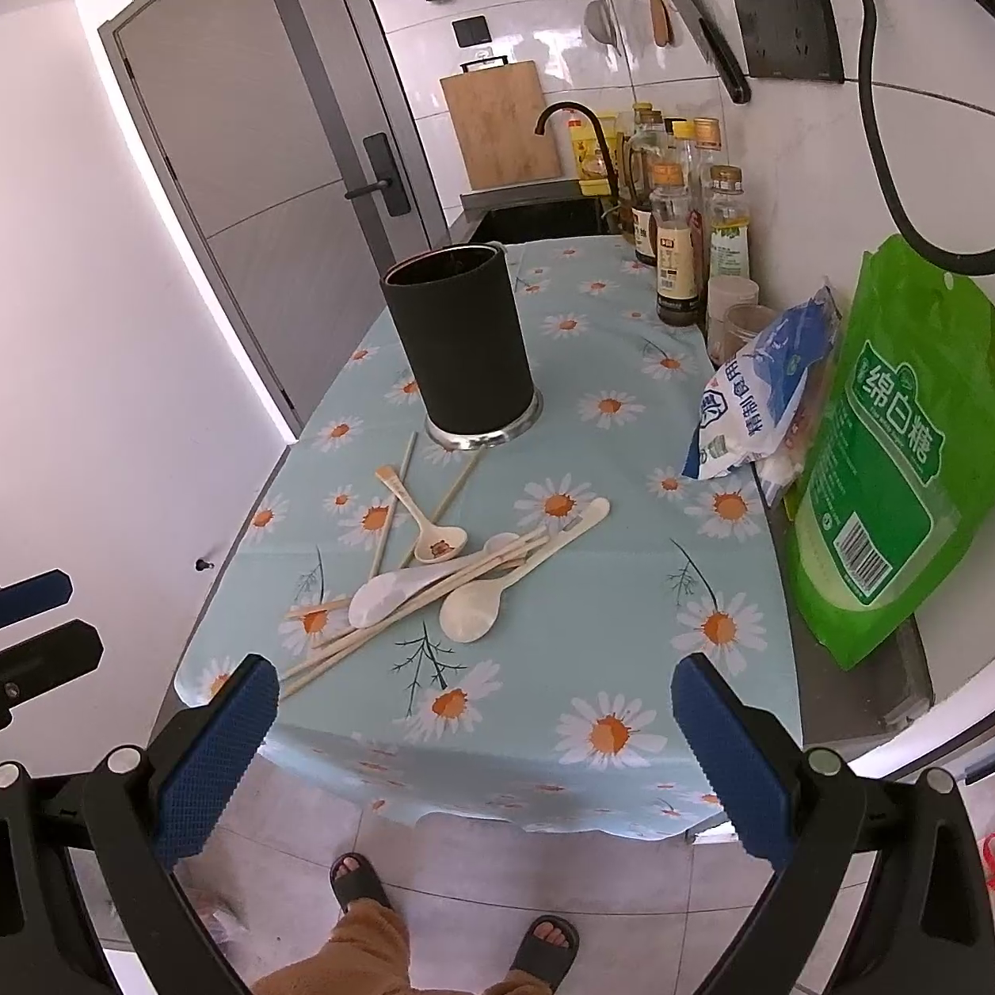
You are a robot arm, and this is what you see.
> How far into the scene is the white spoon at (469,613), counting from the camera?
323 millimeters.
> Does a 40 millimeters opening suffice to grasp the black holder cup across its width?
No.
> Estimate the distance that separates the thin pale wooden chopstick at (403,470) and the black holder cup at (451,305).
164 millimeters.
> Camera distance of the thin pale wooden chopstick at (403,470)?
453 millimeters.
